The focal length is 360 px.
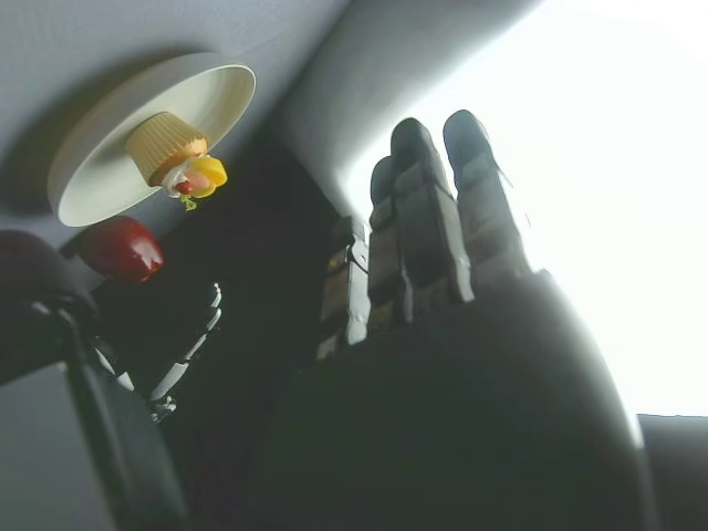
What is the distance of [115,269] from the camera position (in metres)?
0.42

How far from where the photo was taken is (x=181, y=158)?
30.1 centimetres
